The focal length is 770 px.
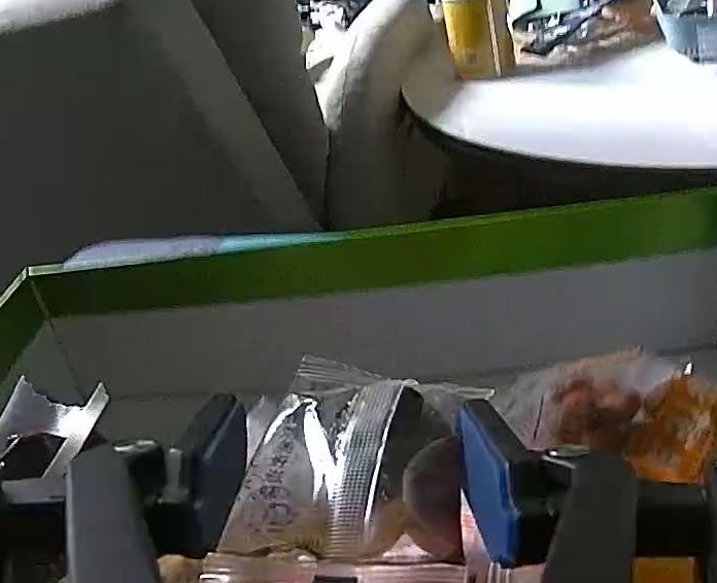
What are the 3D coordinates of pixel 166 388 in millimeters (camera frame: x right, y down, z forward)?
(-77, 40, 302)

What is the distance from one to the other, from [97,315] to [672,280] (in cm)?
21.5

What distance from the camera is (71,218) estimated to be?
27.12 inches

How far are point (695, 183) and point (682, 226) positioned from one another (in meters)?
0.401

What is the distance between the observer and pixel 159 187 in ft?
2.073

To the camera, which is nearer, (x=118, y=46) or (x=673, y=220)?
(x=673, y=220)

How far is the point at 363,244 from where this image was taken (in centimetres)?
26.0

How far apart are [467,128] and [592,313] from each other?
0.539 metres

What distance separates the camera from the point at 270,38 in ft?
2.042

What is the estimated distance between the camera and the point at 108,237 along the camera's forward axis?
71.2 cm

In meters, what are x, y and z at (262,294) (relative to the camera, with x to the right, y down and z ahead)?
(-0.035, 0.001, 0.275)

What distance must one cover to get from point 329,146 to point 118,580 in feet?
2.374

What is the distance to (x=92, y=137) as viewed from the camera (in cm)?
57.5

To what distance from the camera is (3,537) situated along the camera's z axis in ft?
0.251

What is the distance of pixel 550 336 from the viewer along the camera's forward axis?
26.8 cm

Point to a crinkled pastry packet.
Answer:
[332, 494]

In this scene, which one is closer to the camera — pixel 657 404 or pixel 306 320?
pixel 657 404
